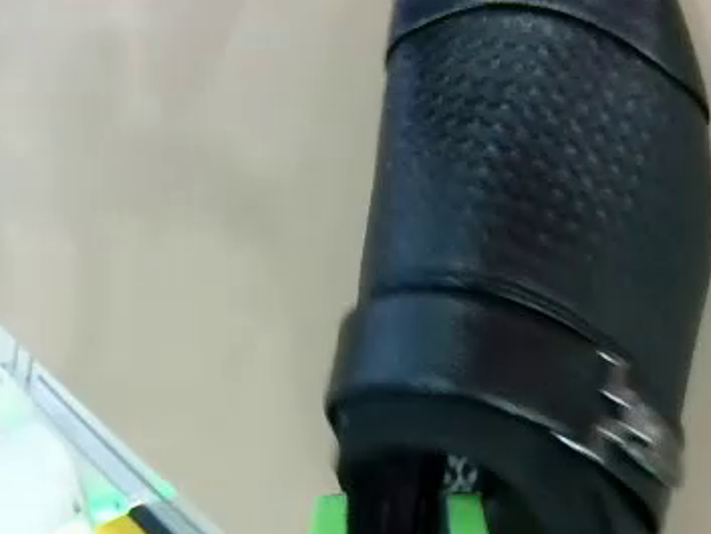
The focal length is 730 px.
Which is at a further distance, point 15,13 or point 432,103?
point 15,13

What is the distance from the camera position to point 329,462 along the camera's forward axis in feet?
0.935

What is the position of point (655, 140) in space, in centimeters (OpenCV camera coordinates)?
(7.1, -3.1, 16.4)

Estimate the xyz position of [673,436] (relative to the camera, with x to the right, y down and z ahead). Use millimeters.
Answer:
(68, 35, 144)

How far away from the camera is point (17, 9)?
398mm

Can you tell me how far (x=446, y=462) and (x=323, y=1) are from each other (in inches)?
7.73

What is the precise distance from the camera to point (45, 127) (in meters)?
0.384

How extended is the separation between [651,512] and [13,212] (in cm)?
39.6

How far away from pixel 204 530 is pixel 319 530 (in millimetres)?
464

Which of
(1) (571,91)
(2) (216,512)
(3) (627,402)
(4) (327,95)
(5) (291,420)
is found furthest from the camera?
(2) (216,512)

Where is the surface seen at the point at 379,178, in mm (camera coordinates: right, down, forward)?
(6, -22, 182)

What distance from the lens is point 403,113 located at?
0.181 meters

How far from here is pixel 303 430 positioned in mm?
291

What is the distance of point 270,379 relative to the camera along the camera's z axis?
29.9cm

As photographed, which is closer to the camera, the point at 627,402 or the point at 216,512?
the point at 627,402

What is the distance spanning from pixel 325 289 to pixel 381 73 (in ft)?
0.273

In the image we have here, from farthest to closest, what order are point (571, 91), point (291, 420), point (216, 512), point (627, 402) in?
point (216, 512)
point (291, 420)
point (571, 91)
point (627, 402)

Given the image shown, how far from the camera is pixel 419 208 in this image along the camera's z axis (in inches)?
6.46

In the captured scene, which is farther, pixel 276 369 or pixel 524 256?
pixel 276 369

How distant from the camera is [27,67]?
39.3cm

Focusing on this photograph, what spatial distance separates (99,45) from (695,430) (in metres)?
0.321

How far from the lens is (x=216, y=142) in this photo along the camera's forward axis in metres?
0.306

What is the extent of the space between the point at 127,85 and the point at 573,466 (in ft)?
0.941
